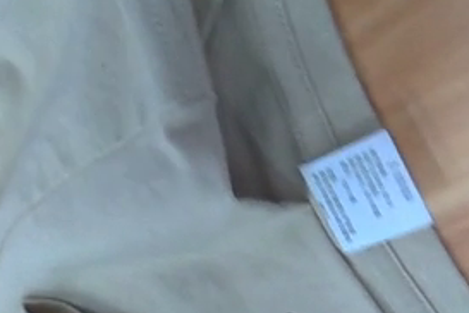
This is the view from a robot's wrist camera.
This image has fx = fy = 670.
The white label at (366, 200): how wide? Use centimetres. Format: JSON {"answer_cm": 3.1}
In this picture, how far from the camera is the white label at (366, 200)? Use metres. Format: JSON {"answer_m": 0.199}
